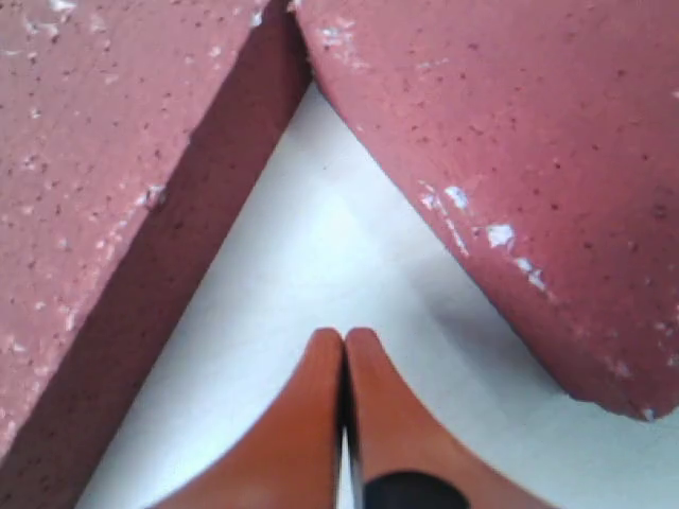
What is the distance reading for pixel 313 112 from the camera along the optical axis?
17.3 centimetres

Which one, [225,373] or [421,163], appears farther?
[225,373]

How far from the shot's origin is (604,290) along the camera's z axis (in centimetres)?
10.1

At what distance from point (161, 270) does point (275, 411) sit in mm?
67

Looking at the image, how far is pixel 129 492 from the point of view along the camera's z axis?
15.0cm

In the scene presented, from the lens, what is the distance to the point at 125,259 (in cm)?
11.6

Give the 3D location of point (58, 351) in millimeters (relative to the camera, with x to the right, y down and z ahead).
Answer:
(-59, 25, 111)

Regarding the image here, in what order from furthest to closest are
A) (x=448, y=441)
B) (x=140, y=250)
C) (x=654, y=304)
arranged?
(x=140, y=250) > (x=654, y=304) > (x=448, y=441)

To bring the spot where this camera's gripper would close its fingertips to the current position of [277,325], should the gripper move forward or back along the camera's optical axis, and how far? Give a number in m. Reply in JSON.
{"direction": "forward", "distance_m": 0.038}

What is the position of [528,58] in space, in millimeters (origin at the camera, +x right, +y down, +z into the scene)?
(41, -37, 113)

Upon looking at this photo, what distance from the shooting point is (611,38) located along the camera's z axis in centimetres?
11.3

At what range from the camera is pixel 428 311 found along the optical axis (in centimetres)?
15.5

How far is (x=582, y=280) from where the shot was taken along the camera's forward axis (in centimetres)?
10.2

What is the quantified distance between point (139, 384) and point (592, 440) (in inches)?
5.06

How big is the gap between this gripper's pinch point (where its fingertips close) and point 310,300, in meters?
0.04

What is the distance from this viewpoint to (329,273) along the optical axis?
16.0 centimetres

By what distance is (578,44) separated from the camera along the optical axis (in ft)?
0.37

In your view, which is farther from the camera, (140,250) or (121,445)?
(121,445)

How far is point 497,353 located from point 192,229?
93mm

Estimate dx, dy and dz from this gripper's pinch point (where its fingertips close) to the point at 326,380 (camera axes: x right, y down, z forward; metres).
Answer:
(-0.004, -0.006, -0.029)

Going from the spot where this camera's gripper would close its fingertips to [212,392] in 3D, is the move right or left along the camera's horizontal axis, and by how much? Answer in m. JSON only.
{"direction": "left", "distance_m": 0.039}

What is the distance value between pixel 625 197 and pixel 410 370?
0.248ft

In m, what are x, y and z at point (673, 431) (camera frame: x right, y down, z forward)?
(0.091, 0.054, 0.142)

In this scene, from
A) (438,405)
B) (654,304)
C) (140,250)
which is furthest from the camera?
(438,405)

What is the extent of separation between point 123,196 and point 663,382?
11.6 centimetres

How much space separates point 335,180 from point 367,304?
0.04m

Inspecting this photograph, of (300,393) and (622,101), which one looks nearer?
(300,393)
